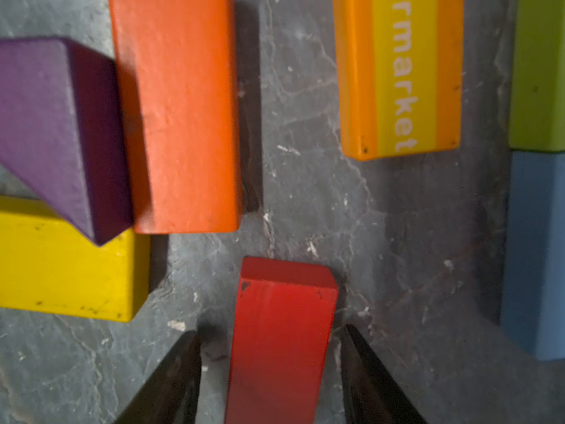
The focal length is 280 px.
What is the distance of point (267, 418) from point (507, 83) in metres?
0.123

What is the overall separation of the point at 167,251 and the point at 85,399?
0.216 feet

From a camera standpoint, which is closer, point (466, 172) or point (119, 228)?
point (119, 228)

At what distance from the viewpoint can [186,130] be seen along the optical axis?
69 millimetres

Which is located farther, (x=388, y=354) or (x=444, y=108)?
(x=388, y=354)

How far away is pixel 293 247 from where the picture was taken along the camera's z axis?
94mm

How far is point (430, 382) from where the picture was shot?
0.111 metres

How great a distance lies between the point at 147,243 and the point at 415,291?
91 mm

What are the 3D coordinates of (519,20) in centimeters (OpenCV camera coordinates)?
(6.7, -5.1, 8.0)

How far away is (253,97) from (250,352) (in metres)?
0.072

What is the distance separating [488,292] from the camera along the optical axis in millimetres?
103

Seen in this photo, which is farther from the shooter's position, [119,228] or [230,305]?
[230,305]

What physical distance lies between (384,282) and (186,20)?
9.4 cm

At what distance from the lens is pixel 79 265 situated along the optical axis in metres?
0.077

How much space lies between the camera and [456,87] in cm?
7.2

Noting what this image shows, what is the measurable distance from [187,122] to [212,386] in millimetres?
90

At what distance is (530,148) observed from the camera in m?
0.083

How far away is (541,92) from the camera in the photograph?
0.077 metres

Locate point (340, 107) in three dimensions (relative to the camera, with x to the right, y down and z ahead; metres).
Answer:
(0.017, -0.029, 0.081)

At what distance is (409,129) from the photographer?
7.3 cm

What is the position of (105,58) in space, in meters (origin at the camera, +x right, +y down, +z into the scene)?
(-0.042, -0.034, 0.062)
